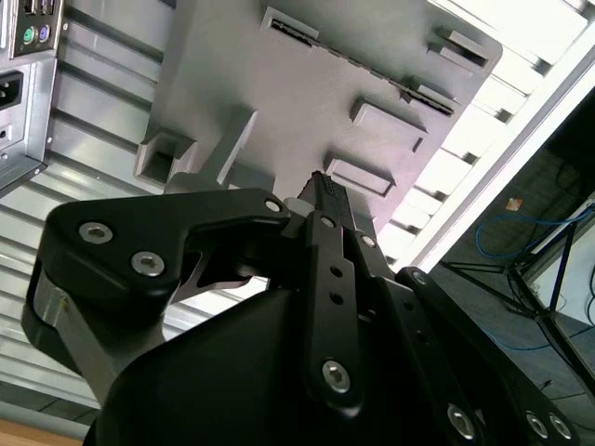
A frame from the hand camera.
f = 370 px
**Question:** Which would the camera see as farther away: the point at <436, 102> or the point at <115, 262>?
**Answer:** point at <436, 102>

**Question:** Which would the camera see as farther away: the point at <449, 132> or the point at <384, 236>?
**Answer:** point at <384, 236>

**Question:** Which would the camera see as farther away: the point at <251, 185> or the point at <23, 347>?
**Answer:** point at <23, 347>

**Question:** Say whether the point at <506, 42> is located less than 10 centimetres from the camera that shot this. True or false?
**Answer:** False

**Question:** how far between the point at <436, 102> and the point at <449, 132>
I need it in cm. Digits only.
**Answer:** 4.4

